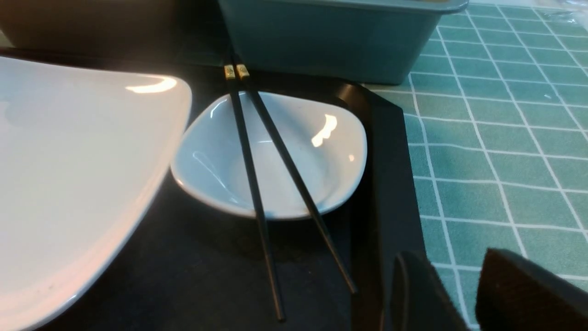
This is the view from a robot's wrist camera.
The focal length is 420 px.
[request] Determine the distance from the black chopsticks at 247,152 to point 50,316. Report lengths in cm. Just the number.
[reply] 14.0
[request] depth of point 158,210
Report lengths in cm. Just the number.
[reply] 27.7
